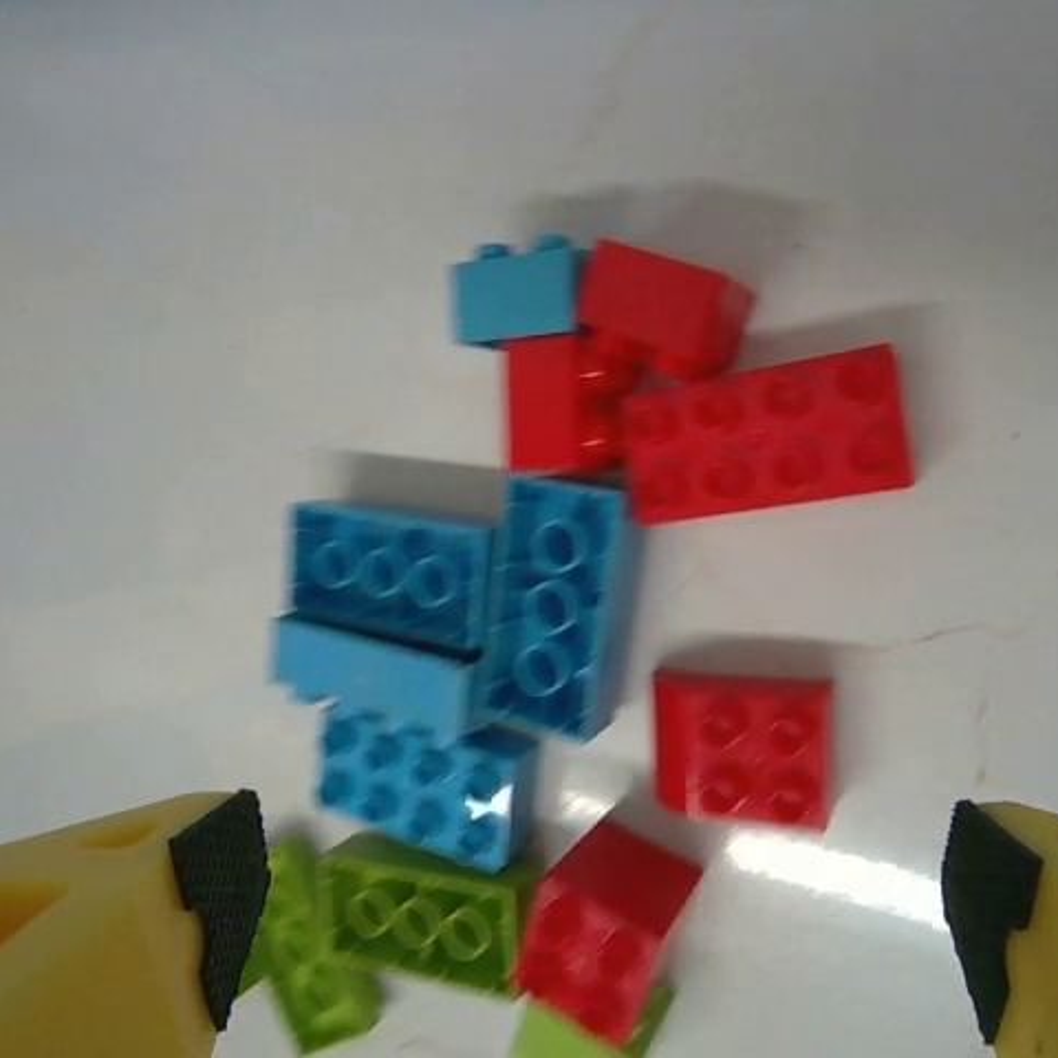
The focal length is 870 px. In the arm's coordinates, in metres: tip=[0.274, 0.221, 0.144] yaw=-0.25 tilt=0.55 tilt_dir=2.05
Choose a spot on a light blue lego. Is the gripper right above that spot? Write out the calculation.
Light blue lego: at (457, 803)
Where the gripper would land: (803, 632)
Gap right in the picture ≈ -0.089 m
Gap up in the picture ≈ -0.051 m
Picture right, in the arm's axes = (cos(yaw), sin(yaw)) = (cos(-0.25), sin(-0.25)) = (0.969, -0.247)
Picture up, in the arm's axes = (-sin(yaw), cos(yaw)) = (0.247, 0.969)
Move = gap right × picture right + gap up × picture up = -0.089 × (0.969, -0.247) + (-0.051) × (0.247, 0.969) = (-0.099, -0.027) m
Goal = tip + move = (0.274, 0.221) + (-0.099, -0.027) = (0.175, 0.194) m
Distance to move = √((-0.099)² + (-0.027)²) = 0.103 m
Lined up (within 0.02 m)? 0.103 ≥ 0.02, so no
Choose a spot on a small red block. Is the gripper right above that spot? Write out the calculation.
Small red block: at (609, 902)
Where the gripper would land: (803, 632)
Gap right in the picture ≈ -0.039 m
Gap up in the picture ≈ -0.063 m
Picture right, in the arm's axes = (cos(yaw), sin(yaw)) = (cos(-0.25), sin(-0.25)) = (0.969, -0.247)
Picture up, in the arm's axes = (-sin(yaw), cos(yaw)) = (0.247, 0.969)
Move = gap right × picture right + gap up × picture up = -0.039 × (0.969, -0.247) + (-0.063) × (0.247, 0.969) = (-0.053, -0.051) m
Goal = tip + move = (0.274, 0.221) + (-0.053, -0.051) = (0.221, 0.170) m
Distance to move = √((-0.053)² + (-0.051)²) = 0.074 m
Lined up (within 0.02 m)? 0.074 ≥ 0.02, so no
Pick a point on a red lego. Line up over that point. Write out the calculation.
Red lego: at (801, 430)
Where the gripper would land: (803, 632)
Gap right in the picture ≈ 0.002 m
Gap up in the picture ≈ 0.049 m
Picture right, in the arm's axes = (cos(yaw), sin(yaw)) = (cos(-0.25), sin(-0.25)) = (0.969, -0.247)
Picture up, in the arm's axes = (-sin(yaw), cos(yaw)) = (0.247, 0.969)
Move = gap right × picture right + gap up × picture up = 0.002 × (0.969, -0.247) + 0.049 × (0.247, 0.969) = (0.014, 0.047) m
Goal = tip + move = (0.274, 0.221) + (0.014, 0.047) = (0.288, 0.268) m
Distance to move = √(0.014² + 0.047²) = 0.049 m
Lined up to begin with (within 0.02 m)? 0.049 ≥ 0.02, so no
